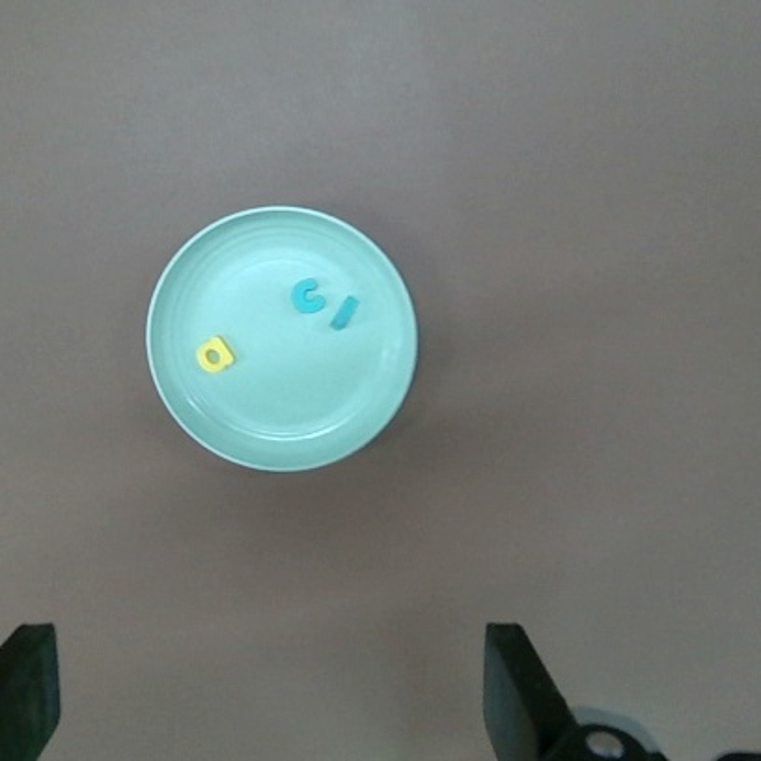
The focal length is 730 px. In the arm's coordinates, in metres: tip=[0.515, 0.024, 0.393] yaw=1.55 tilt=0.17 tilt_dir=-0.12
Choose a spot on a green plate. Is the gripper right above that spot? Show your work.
Green plate: at (282, 321)
Spot straight below the gripper: (314, 316)
Error right in the picture: about -0.024 m
Error up in the picture: about -0.003 m
Picture right, in the arm's axes = (cos(yaw), sin(yaw)) = (cos(1.55), sin(1.55)) = (0.021, 1.000)
Picture up, in the arm's axes = (-sin(yaw), cos(yaw)) = (-1.000, 0.021)
Move = error right * picture right + error up * picture up = -0.024 * (0.021, 1.000) + (-0.003) * (-1.000, 0.021) = (0.002, -0.024) m
New position = tip + move = (0.515, 0.024) + (0.002, -0.024) = (0.517, 0.000) m
Distance to move = sqrt(0.002^2 + (-0.024)^2) = 0.024 m
Lined up (within 0.02 m)? 0.024 >= 0.02, so no
